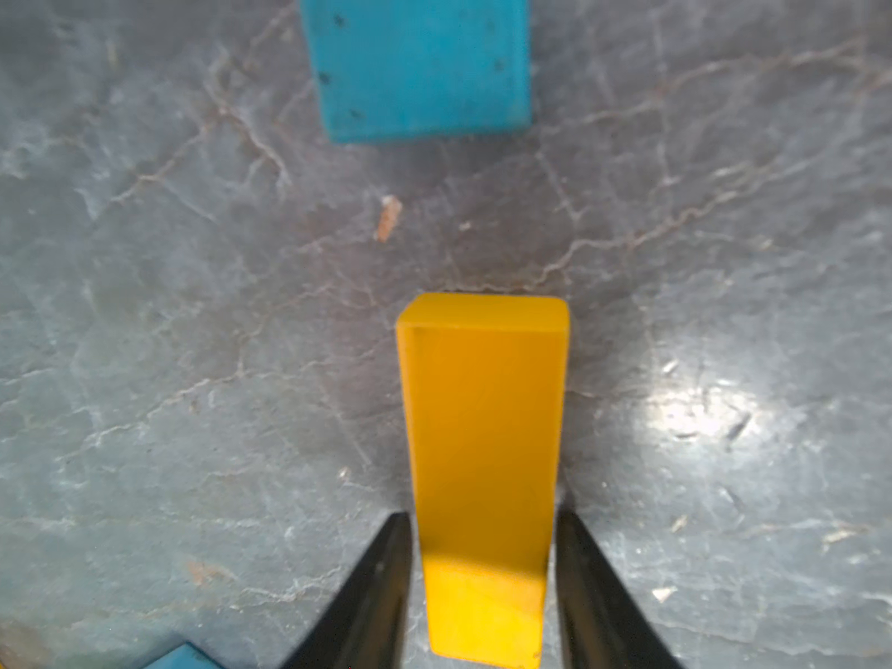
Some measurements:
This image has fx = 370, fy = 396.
The up/down move of the end effector in its own frame that lines it up with the teal block @ [418, 66] is 9 cm up.
